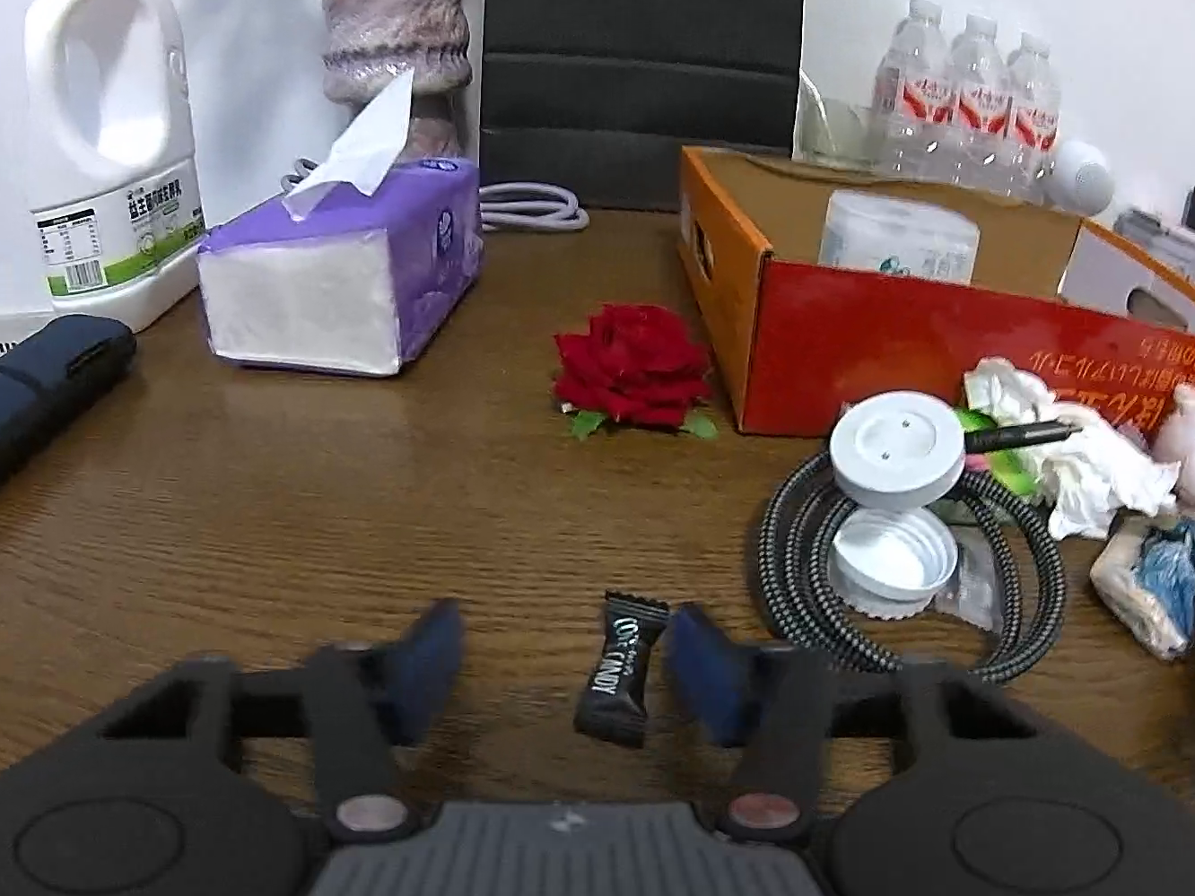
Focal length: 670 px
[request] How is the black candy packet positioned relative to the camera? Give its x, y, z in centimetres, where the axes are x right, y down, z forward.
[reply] (0.9, 6.0, 14.6)
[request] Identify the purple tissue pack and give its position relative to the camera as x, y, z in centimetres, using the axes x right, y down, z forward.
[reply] (-8.9, -6.7, 25.5)
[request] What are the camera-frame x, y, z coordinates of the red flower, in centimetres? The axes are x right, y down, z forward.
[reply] (2.3, -3.1, 24.0)
